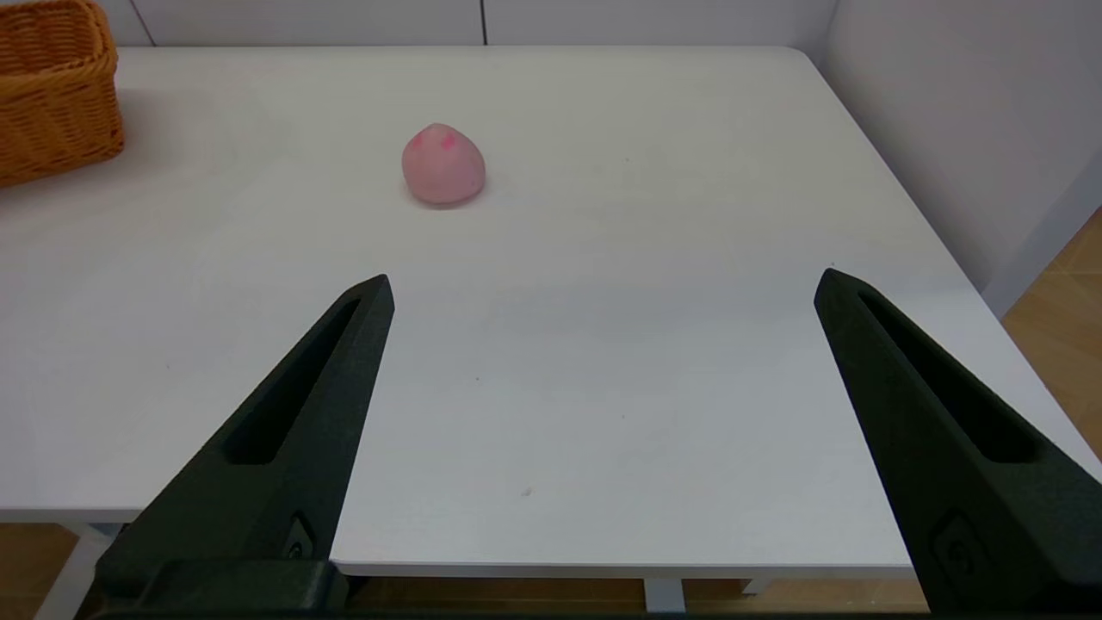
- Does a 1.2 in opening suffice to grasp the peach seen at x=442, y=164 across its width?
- No
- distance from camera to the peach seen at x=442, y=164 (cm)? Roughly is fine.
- 41 cm
